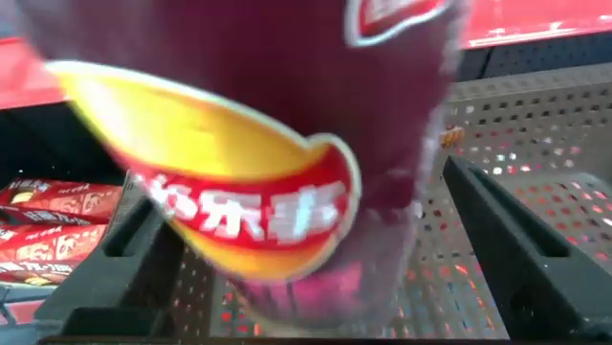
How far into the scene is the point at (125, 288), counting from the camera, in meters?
0.067 m.

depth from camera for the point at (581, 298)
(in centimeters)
6.6 cm.

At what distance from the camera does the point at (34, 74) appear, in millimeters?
204 mm.

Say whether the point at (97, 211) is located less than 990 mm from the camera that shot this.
Yes.

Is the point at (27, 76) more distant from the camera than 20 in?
No.

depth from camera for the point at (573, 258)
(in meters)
0.075 m.

